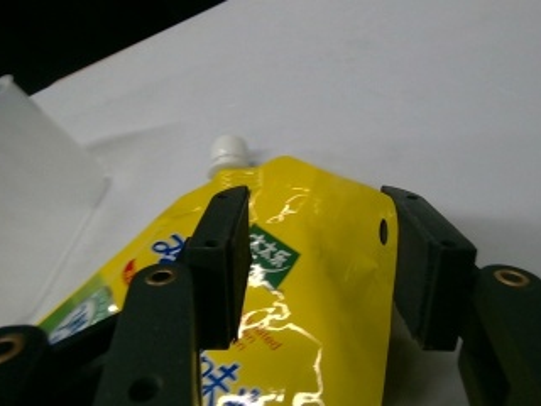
1. Estimate depth: the yellow spouted pouch at <296, 296>. (in inches) Reply in plain English.
The yellow spouted pouch at <296, 296> has a depth from the camera of 5 inches.
2. Which of the point at <93, 186> and the point at <301, 256> is at the greater distance from the camera? Reply in plain English.
Checking the point at <93, 186> against the point at <301, 256>, the farther from the camera turns out to be the point at <93, 186>.
3. Is the point at <26, 70> in front of the point at <472, 308>, as seen from the camera? Reply YES or NO.
NO
4. In this picture, how far from the camera is the point at <102, 225>? (in inches) Reply in plain English.
The camera depth at the point at <102, 225> is 10 inches.
5. If I'm looking through this camera, how far away is the point at <523, 335>? (in inches) Reply in plain English.
The image puts the point at <523, 335> at a depth of 2 inches.
6. Camera distance of the point at <340, 141>? (in inches) Reply in plain English.
In camera coordinates, the point at <340, 141> has a depth of 7 inches.
